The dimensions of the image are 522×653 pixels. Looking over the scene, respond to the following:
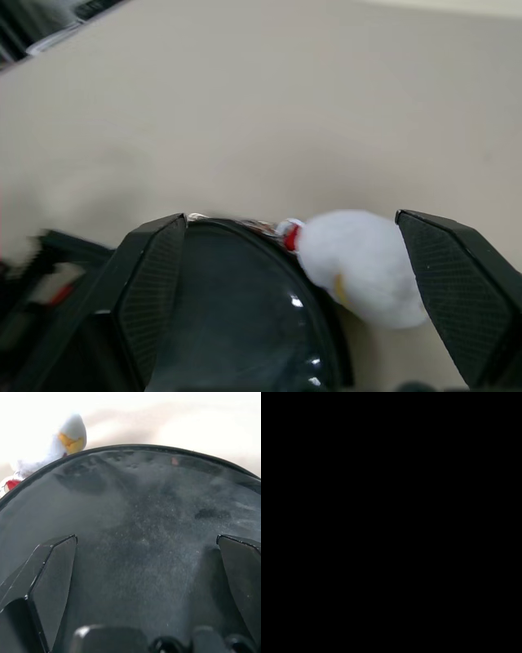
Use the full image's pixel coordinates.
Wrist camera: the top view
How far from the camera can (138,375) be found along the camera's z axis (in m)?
0.07

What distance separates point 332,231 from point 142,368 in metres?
0.10

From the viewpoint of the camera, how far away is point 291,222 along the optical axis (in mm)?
178

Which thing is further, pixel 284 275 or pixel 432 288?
pixel 284 275

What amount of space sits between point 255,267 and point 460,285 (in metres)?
0.10

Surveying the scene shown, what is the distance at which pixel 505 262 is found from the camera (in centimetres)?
6.8

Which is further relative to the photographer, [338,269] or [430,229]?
[338,269]

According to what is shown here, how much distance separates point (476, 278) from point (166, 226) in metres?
0.07

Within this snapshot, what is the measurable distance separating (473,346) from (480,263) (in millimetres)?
18

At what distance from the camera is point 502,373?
0.209ft

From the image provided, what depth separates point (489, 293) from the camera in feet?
0.21

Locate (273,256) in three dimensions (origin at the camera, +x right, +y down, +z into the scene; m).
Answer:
(0.008, 0.031, 0.165)

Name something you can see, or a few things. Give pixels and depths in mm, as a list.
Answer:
- white plush charm (359, 266): 129 mm

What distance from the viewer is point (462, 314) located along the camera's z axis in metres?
0.07

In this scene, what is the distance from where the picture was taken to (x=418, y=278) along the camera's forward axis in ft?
0.30

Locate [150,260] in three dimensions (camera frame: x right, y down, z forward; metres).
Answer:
(-0.024, 0.015, 0.073)

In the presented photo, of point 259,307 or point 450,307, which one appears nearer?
point 450,307

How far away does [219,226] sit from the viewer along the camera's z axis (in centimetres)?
18.3
